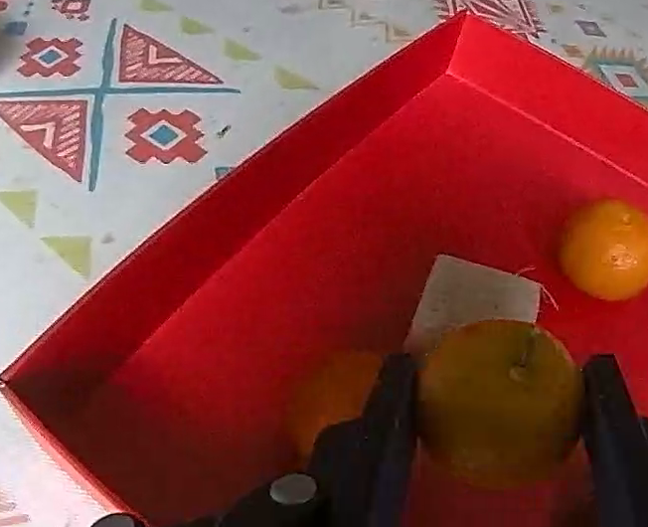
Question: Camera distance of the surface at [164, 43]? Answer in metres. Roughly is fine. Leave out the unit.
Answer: 0.26

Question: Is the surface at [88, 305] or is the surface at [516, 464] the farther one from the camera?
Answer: surface at [88, 305]

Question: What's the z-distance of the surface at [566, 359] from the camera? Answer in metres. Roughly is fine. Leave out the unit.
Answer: 0.11

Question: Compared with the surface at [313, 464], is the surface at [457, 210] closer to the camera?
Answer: No.

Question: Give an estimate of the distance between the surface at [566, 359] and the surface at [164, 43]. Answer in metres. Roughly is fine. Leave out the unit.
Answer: 0.22

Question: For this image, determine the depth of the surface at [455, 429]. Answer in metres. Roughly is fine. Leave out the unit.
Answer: 0.11

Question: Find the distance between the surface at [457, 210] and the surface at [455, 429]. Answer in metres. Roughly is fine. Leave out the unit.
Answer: 0.12

